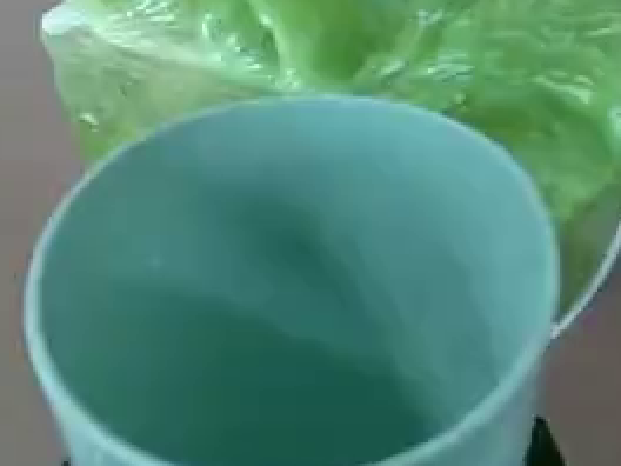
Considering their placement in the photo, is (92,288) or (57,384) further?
(92,288)

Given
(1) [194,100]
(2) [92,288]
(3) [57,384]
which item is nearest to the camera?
(3) [57,384]

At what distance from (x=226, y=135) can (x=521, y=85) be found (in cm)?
7.8

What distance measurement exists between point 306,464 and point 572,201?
0.246 feet

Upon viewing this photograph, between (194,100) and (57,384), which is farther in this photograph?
(194,100)

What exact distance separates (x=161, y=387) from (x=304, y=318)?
0.027m

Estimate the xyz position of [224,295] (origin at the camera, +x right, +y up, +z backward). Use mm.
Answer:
(-14, -10, -158)

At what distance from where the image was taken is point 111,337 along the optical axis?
14.2 cm

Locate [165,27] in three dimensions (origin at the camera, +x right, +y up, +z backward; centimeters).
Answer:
(-3.6, 5.2, -22.9)

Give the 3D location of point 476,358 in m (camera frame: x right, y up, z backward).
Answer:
(0.026, -0.020, -0.146)

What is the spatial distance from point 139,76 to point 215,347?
10.4 centimetres

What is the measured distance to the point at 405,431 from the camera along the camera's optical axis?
6.62 inches

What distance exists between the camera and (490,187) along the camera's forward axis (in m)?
0.130

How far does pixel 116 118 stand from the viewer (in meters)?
0.246

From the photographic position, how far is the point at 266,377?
168 mm

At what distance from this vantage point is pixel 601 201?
0.608 ft

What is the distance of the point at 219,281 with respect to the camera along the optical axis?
0.156 meters

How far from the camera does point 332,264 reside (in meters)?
0.157

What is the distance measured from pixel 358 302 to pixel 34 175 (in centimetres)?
21.4

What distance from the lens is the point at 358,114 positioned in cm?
13.9

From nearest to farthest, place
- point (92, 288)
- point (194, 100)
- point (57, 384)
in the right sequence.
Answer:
point (57, 384) < point (92, 288) < point (194, 100)

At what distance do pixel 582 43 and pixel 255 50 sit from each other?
0.257ft
